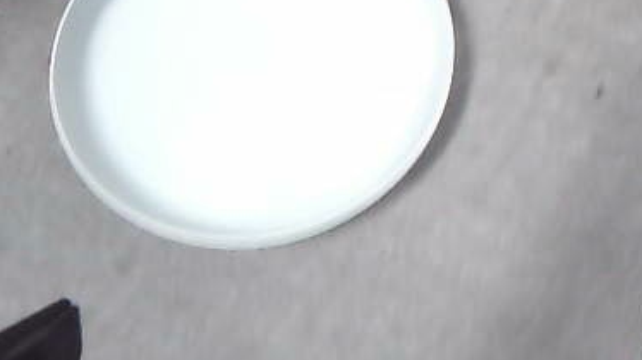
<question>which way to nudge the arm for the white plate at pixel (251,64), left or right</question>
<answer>Left for the white plate at pixel (251,64).</answer>
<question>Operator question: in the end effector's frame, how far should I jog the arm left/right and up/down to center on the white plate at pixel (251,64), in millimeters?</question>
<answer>Shift 54mm left and 28mm down.</answer>
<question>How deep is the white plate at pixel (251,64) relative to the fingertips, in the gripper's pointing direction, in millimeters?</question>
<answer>Close to 251mm.</answer>
